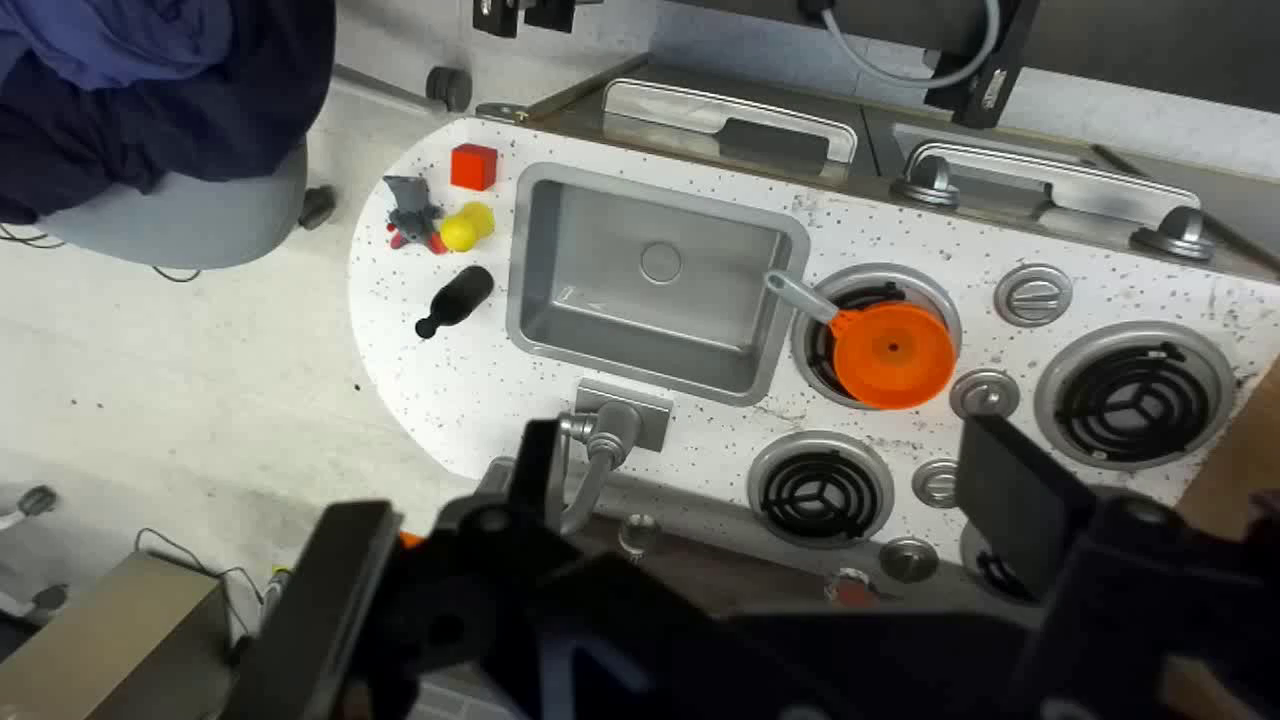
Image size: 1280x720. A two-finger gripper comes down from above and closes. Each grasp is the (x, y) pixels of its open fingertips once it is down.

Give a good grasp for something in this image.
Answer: [[428, 293], [463, 330]]

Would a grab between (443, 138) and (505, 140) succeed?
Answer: No

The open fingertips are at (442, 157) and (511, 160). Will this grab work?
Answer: Yes

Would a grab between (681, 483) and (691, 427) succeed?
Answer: No

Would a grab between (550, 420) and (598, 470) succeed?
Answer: No

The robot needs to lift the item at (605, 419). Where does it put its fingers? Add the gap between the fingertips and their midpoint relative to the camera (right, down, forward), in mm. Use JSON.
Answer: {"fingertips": [[568, 477], [615, 509]], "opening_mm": 47, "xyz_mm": [-38, 108, 599]}

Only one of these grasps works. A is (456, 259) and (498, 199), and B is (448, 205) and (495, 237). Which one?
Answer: B

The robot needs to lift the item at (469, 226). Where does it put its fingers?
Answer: [[452, 200], [489, 250]]

